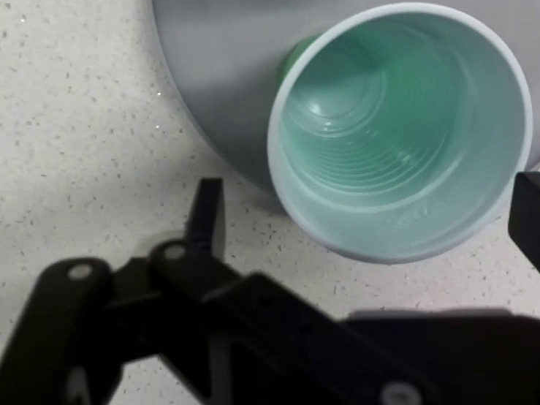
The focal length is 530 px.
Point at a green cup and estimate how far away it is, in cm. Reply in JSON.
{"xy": [400, 133], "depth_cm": 26.6}
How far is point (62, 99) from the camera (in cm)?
28.4
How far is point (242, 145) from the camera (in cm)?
29.3
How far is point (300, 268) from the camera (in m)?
0.323
